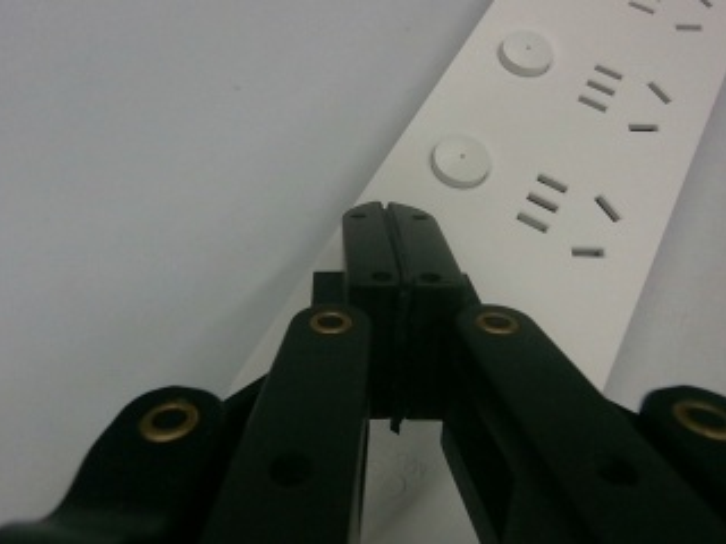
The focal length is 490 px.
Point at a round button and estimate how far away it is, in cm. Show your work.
Position in the image: (525, 51)
Edge pixels: (500, 54), (552, 54)
Size in the image = 552 - 500 = 52 px
Physical size ~ 1.5 cm
Distance from the camera = focal length * physical size / size in the image = 490 * 1.5 / 52 = 14.1 cm
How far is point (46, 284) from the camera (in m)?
0.14
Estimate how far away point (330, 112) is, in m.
0.17
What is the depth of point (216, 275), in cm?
14.5
